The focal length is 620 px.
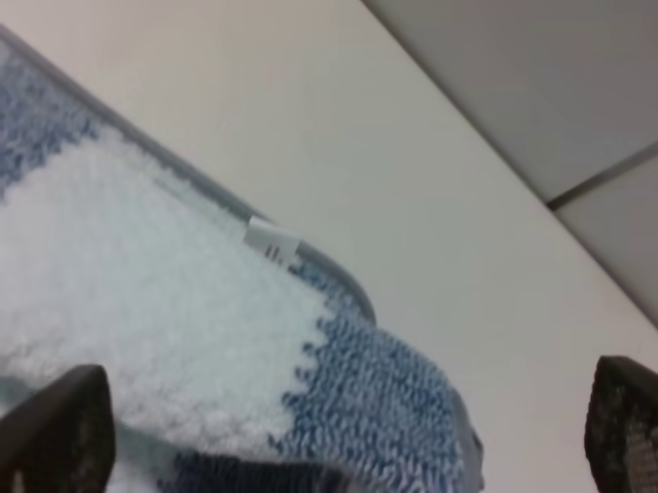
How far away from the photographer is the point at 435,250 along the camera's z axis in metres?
0.278

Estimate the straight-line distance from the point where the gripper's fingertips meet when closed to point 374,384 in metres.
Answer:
0.044

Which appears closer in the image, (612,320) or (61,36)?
(61,36)

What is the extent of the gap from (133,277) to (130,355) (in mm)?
21

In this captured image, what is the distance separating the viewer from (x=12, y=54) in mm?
223

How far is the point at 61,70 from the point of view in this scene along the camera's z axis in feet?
0.760

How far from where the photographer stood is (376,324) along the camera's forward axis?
0.253 meters

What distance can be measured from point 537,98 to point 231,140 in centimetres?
13.2

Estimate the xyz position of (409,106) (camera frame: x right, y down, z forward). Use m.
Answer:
(0.037, -0.068, 0.301)

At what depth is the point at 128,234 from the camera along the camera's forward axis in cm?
17.0

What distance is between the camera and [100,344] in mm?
150

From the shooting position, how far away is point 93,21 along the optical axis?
0.245m

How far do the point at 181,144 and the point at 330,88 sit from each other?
0.254 feet

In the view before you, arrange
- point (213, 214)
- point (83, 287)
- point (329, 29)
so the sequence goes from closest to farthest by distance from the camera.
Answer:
point (83, 287)
point (213, 214)
point (329, 29)

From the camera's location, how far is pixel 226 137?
253 mm

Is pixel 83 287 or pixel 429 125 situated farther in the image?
pixel 429 125

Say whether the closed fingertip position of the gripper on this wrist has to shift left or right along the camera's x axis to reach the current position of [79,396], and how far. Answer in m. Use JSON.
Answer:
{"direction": "left", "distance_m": 0.045}

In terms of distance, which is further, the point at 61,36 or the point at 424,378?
the point at 61,36

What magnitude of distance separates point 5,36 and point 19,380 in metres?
0.138

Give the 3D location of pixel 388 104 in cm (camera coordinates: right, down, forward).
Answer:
(2.7, -6.8, 29.6)

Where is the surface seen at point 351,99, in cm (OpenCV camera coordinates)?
(0.9, -6.8, 28.7)

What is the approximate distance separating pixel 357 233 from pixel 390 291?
0.091 ft

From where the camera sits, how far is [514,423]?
26.5cm

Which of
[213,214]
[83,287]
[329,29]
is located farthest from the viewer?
[329,29]

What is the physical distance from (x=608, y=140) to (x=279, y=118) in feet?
0.451

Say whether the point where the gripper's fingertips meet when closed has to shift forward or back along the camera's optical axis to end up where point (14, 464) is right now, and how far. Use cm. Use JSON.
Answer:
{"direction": "back", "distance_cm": 3.3}

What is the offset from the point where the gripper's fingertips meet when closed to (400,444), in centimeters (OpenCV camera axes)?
(1.4, 1.8, 3.2)
